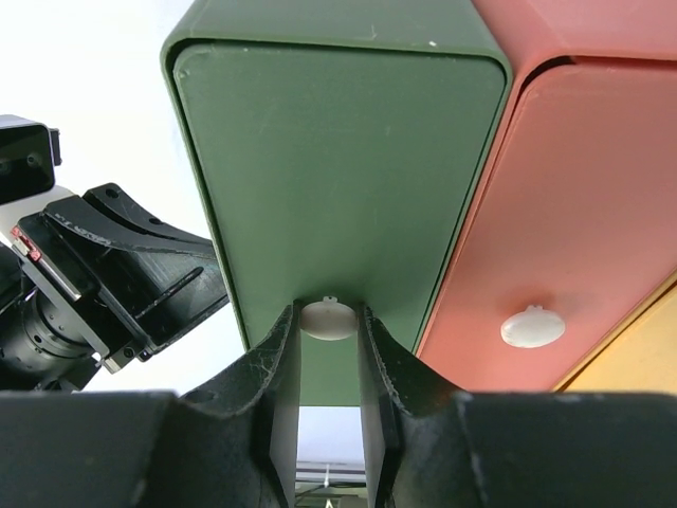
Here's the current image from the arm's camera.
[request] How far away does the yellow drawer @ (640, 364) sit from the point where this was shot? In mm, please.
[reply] 166
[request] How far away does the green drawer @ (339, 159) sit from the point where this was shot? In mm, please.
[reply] 98
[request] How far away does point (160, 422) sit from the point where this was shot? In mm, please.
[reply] 33
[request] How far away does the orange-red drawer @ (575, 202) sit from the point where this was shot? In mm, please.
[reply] 107
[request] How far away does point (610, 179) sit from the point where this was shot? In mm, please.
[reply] 101
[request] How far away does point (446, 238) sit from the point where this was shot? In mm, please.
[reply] 118
